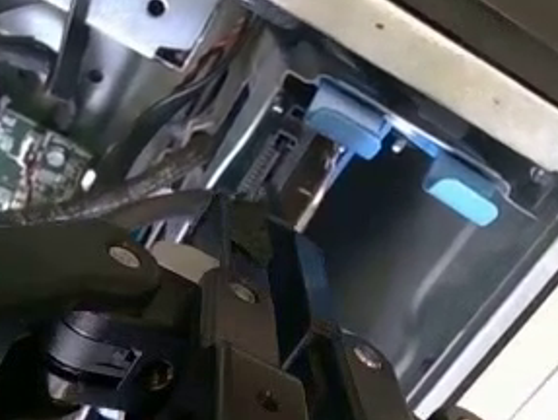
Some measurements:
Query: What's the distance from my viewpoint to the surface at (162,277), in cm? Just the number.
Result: 11.5
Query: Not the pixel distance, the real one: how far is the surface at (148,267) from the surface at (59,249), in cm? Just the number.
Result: 1.4
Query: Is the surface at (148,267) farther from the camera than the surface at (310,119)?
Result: no
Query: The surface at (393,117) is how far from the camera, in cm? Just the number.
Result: 16.8
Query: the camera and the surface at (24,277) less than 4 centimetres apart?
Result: no
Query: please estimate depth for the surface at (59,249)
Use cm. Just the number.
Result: 10.1
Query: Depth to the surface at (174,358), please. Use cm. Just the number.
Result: 10.7
